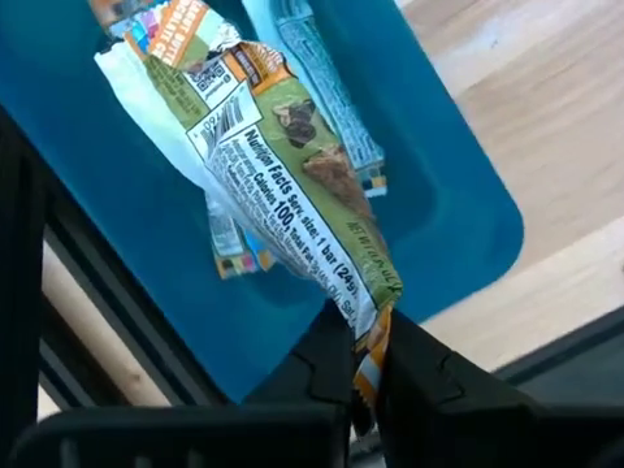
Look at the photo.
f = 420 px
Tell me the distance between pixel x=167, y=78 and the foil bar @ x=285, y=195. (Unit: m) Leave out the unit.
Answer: 0.038
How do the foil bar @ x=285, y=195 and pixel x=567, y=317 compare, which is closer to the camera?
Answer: foil bar @ x=285, y=195
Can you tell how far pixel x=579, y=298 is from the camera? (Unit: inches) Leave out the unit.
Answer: 8.8
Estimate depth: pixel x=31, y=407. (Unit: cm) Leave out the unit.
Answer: 13.8
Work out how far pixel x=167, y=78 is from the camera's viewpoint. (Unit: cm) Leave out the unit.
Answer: 9.4
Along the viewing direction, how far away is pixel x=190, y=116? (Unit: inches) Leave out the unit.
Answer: 3.7
